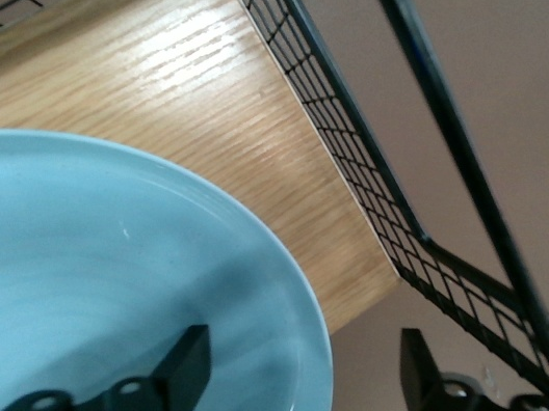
left or right of the jaws: the plate at (125, 257) -> Left
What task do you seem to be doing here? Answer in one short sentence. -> I seem to be handling or reaching for a light-blue plate near a wooden surface and a black wire rack.
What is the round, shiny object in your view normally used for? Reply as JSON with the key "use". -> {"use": "serving or holding food"}
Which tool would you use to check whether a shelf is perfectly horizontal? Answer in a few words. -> A spirit level
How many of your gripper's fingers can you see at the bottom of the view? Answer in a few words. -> Two fingers
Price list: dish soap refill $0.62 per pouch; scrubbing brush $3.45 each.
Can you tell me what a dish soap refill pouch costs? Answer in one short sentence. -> A dish soap refill costs $0.62 per pouch.
